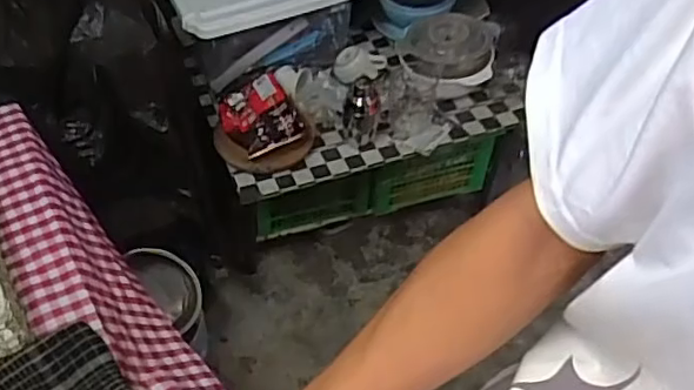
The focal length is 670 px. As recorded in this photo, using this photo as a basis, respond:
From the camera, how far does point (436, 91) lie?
56.53 inches

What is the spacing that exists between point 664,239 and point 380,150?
1.051m

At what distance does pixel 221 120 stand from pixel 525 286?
0.980m

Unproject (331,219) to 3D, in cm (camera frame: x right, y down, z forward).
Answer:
(-4.5, 6.0, 159.5)

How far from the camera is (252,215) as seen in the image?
4.872ft

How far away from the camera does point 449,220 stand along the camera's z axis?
1779 mm

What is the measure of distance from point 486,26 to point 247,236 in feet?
2.225

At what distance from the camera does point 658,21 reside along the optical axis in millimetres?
356

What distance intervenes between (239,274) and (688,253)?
1.352m

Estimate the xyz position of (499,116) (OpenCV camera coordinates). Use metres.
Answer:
(0.298, -0.153, 1.472)

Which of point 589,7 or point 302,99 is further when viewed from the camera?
point 302,99

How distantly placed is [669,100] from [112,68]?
2.788 ft

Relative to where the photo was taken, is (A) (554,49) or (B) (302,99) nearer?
(A) (554,49)

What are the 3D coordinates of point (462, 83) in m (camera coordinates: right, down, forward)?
(0.224, -0.220, 1.465)

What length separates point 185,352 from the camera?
775 mm

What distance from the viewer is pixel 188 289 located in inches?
52.73

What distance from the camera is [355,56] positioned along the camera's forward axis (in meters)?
1.446

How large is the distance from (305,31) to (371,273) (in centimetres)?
58.7

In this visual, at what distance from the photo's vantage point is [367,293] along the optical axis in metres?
1.601

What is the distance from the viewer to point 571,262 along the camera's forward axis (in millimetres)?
425
